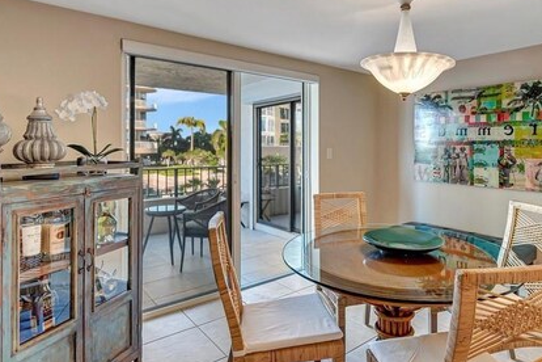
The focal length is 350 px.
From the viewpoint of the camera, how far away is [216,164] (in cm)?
314

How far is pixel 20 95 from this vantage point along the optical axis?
7.02ft

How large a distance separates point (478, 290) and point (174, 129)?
247 centimetres

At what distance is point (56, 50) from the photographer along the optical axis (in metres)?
2.23

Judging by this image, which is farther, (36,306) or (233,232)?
(233,232)

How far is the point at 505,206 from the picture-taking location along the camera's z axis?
10.2 ft

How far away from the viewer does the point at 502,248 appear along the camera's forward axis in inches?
79.2

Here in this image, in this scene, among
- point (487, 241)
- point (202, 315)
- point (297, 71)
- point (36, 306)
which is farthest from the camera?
point (297, 71)

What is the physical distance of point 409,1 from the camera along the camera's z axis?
5.72ft

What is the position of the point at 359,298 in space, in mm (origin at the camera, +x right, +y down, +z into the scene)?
(368, 472, 1458)

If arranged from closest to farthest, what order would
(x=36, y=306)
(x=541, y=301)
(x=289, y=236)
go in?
(x=541, y=301)
(x=36, y=306)
(x=289, y=236)

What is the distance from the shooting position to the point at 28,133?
70.0 inches

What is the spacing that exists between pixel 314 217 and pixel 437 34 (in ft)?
5.70

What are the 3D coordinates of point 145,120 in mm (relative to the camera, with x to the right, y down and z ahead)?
(-948, -480, 2725)

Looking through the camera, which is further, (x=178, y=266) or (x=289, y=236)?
(x=289, y=236)

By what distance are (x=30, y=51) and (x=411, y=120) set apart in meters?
3.51

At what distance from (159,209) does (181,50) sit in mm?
1282

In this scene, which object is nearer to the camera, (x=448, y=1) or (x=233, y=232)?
(x=448, y=1)

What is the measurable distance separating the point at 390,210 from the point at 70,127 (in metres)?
3.40

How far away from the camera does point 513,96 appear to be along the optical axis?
292 cm

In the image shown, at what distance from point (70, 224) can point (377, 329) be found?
63.7 inches

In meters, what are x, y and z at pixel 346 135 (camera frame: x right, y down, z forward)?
(0.88, -0.53, 3.94)

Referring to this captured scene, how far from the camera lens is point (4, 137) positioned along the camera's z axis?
162cm
